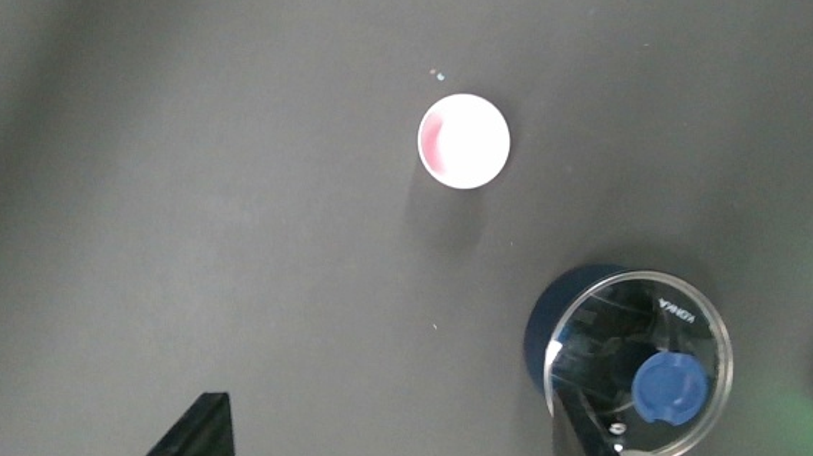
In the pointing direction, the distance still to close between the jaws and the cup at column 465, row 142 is 11.8 inches.
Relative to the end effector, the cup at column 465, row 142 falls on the right.
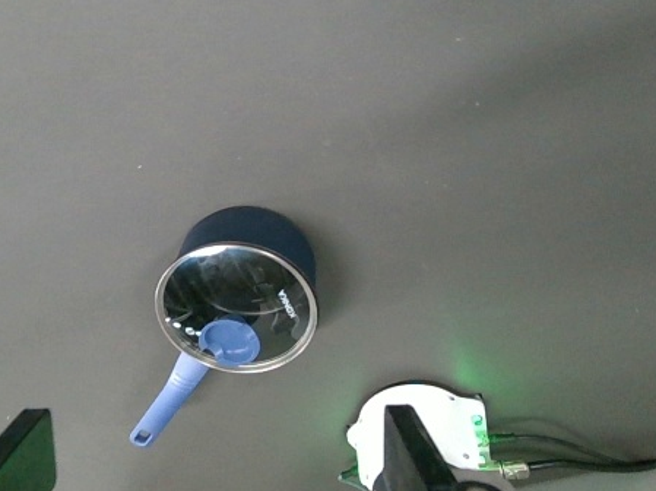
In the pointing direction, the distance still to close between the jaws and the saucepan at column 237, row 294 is 16.1 inches.
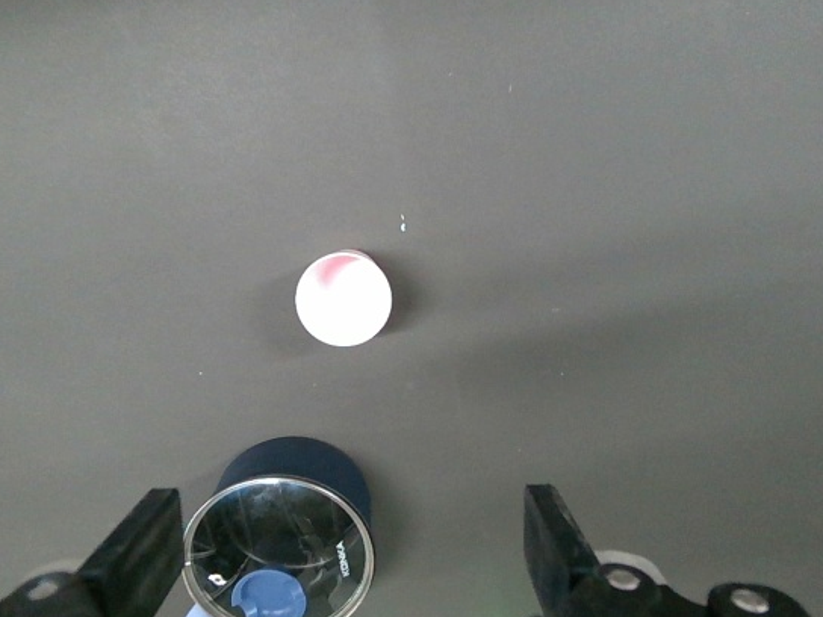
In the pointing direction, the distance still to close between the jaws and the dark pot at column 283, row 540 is 13.0 inches.
